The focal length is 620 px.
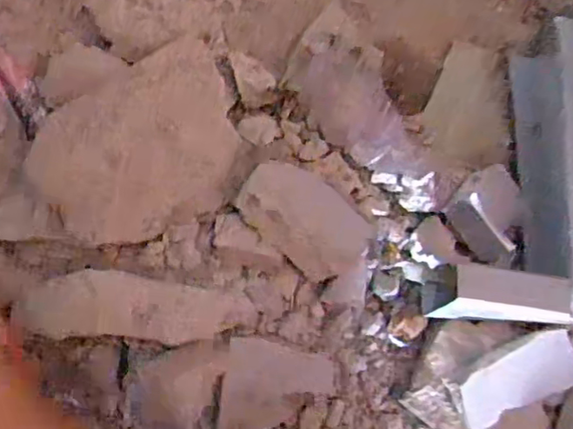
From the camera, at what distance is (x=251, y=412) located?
0.59 meters

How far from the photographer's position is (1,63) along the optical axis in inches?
22.54

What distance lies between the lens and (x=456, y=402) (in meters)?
0.59

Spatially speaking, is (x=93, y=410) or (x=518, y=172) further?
(x=518, y=172)

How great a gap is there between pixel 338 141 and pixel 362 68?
8.3cm

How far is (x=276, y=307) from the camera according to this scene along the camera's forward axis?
59.5cm

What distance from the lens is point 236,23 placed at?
2.010 feet

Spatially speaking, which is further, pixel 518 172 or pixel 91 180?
pixel 518 172

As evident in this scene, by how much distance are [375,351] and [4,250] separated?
0.36 m

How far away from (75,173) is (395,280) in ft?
1.04

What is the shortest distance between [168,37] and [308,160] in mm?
176

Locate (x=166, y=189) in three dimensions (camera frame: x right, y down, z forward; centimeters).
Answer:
(-11.2, -2.3, 56.9)

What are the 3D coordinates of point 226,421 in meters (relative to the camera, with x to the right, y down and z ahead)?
(-0.057, 0.195, 0.578)

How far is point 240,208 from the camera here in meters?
0.57

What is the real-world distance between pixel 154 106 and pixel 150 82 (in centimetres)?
2.2

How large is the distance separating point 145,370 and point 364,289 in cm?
22.4

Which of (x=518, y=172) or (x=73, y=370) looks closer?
(x=73, y=370)

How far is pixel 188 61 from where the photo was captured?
0.57m

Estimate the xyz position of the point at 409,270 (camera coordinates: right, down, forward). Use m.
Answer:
(0.117, 0.054, 0.600)

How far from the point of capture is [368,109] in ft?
2.00

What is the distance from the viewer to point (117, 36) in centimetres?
57.6
